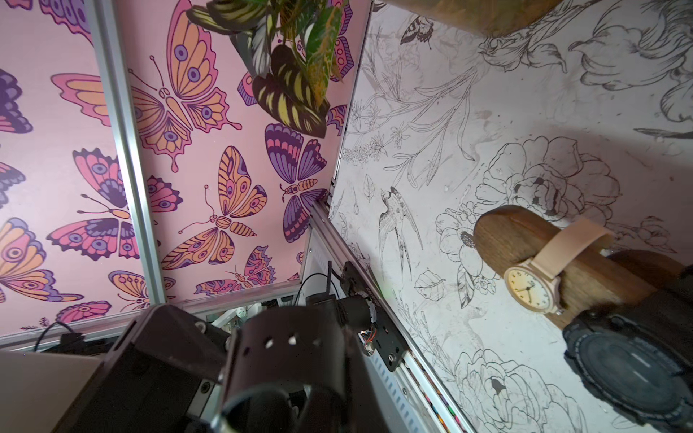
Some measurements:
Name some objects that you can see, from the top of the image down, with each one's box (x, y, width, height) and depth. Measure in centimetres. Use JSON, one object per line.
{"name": "green leafy plant", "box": [187, 0, 155, 138], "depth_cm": 19.7}
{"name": "wooden object", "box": [474, 205, 202, 124], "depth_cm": 17.8}

